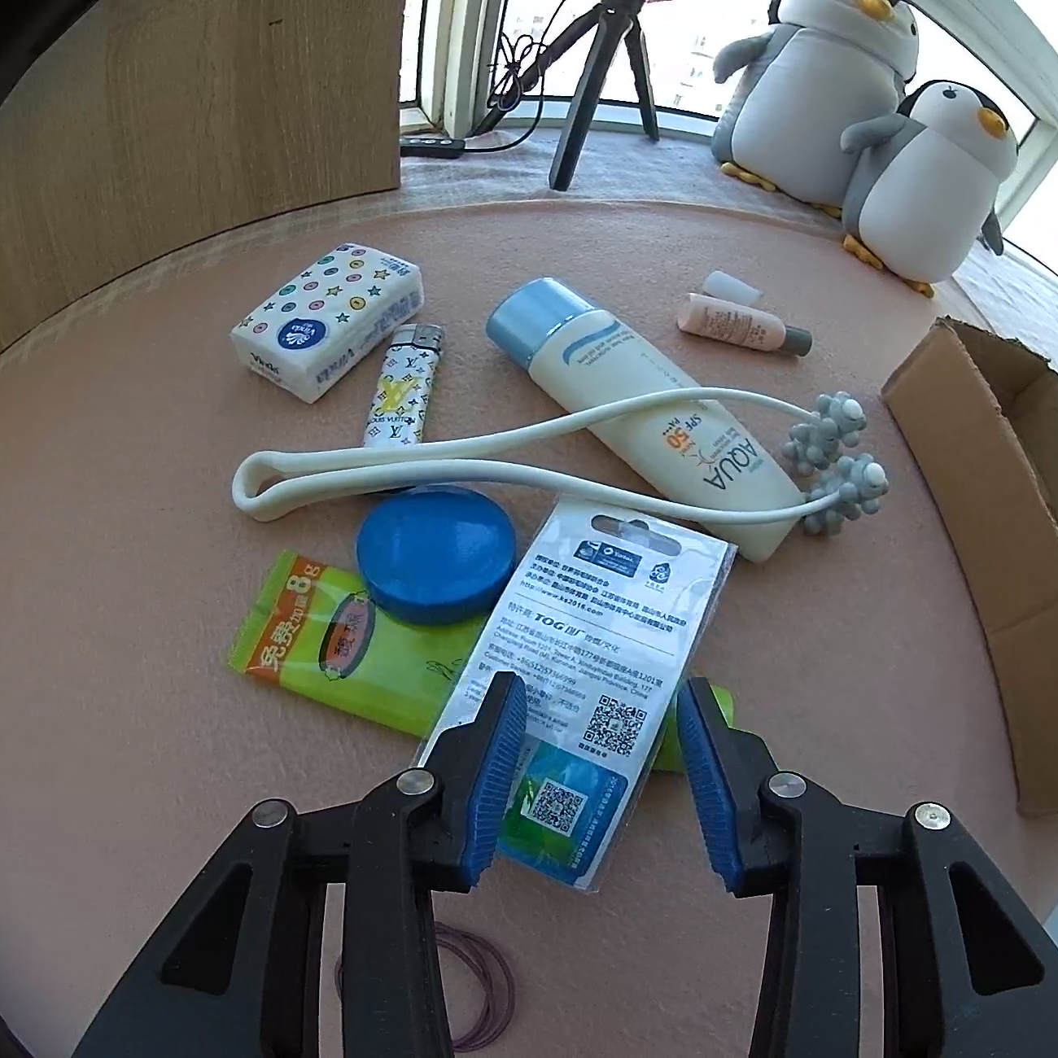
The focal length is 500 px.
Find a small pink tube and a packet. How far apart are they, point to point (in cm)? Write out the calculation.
Small pink tube: at (709, 317), depth ≈ 22.1 cm
Packet: at (600, 618), depth ≈ 13.5 cm
Offset across the image ≈ 14.3 cm
Depth offset = 22.1 - 13.5 = 8.6 cm
Total distance = √(offset across the image² + depth offset²) = √(14.3² + 8.6²) = 16.7 cm
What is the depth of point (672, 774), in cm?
14.8
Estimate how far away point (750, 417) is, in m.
0.217
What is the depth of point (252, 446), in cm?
16.4
